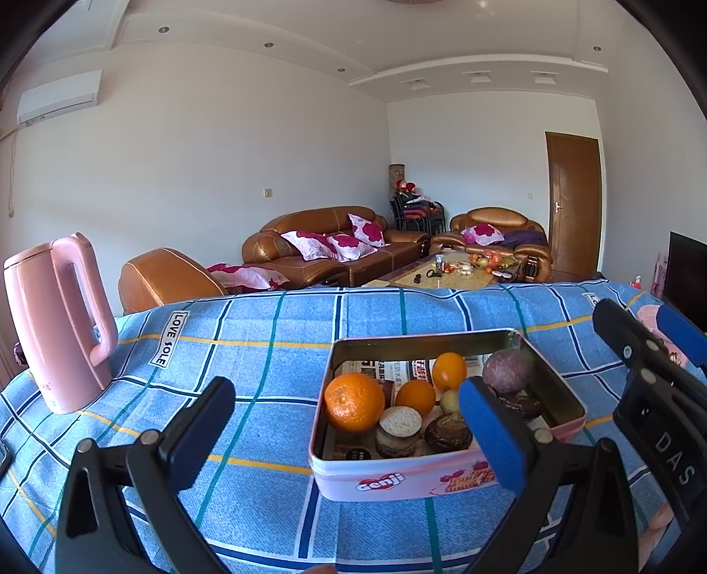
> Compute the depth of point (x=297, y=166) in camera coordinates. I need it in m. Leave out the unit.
2.733
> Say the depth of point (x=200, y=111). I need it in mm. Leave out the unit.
1723
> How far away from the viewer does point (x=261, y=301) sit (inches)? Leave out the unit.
13.9
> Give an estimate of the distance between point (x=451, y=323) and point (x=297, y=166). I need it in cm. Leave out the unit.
295.6
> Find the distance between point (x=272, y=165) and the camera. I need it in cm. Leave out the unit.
249.0
